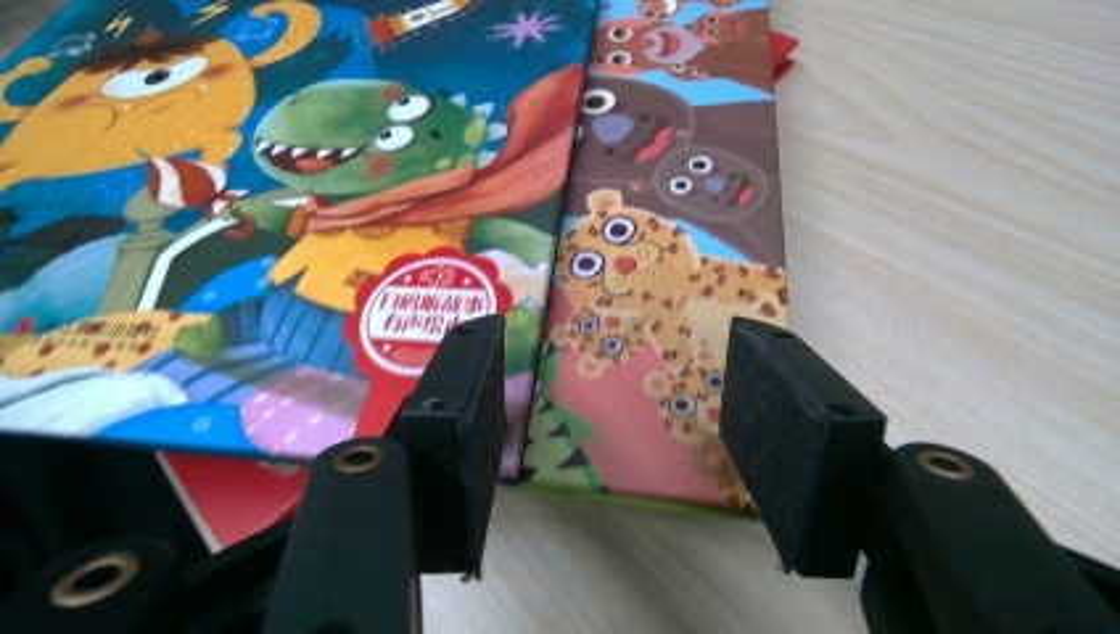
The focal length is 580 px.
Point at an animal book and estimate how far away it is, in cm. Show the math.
Position in the image: (669, 257)
Endpoints: (564, 228), (783, 263)
Span in pixels = sqrt((783 - 564)^2 + (263 - 228)^2) = 222 px
Physical span ≈ 5.4 cm
Depth = focal length * physical span / span in pixels = 580 * 5.4 / 222 = 14.1 cm
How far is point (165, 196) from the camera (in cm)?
15.4
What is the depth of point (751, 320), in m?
0.092
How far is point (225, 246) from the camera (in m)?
0.136
